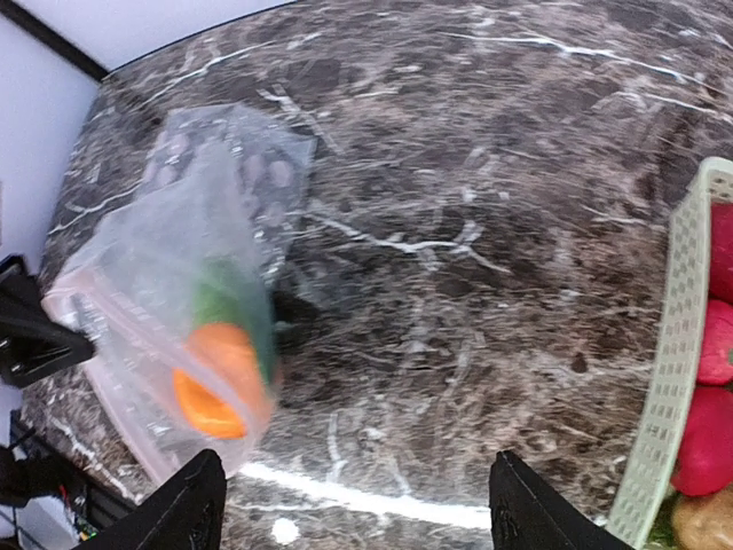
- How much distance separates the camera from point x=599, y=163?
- It's roughly 29.4 centimeters from the lens.
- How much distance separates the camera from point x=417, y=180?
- It's roughly 34.8 centimeters from the lens.
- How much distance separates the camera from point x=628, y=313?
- It's roughly 26.1 centimeters from the lens.
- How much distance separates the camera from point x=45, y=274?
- It's roughly 54.3 centimeters from the lens.
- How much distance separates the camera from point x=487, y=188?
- It's roughly 32.4 centimeters from the lens.
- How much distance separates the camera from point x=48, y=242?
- It's roughly 56.0 centimeters from the lens.
